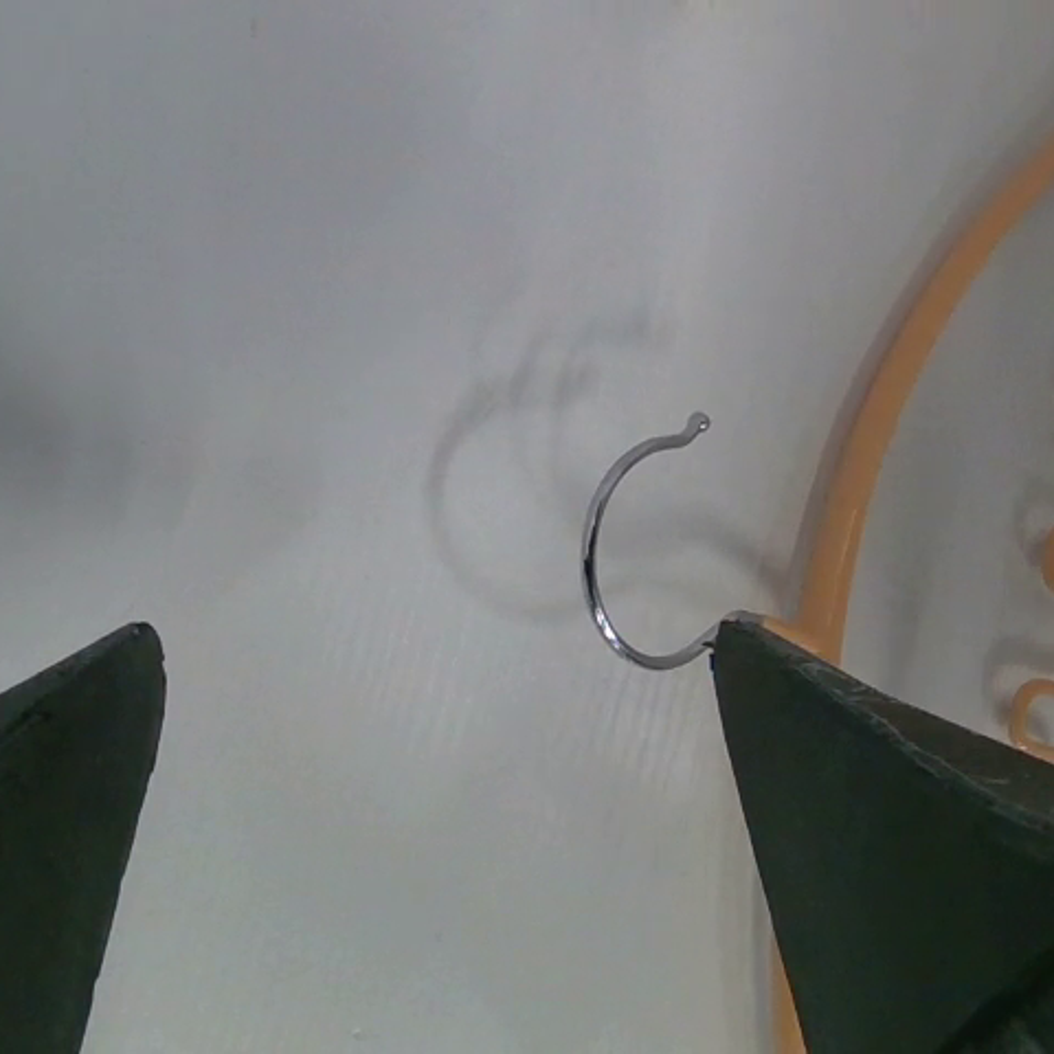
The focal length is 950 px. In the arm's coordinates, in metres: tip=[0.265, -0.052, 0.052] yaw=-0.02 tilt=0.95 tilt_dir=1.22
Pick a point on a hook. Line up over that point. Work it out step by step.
Hook: at (679, 440)
Going straight down, the gripper lands at: (340, 617)
Offset right in the picture ≈ 0.085 m
Offset up in the picture ≈ 0.039 m
Picture right, in the arm's axes = (cos(yaw), sin(yaw)) = (cos(-0.02), sin(-0.02)) = (1.000, -0.020)
Picture up, in the arm's axes = (-sin(yaw), cos(yaw)) = (0.020, 1.000)
Move = offset right × picture right + offset up × picture up = 0.085 × (1.000, -0.020) + 0.039 × (0.020, 1.000) = (0.086, 0.037) m
Goal = tip + move = (0.265, -0.052) + (0.086, 0.037) = (0.351, -0.015) m
Distance to move = √(0.086² + 0.037²) = 0.094 m
Lined up to begin with (within 0.02 m)? 0.094 ≥ 0.02, so no
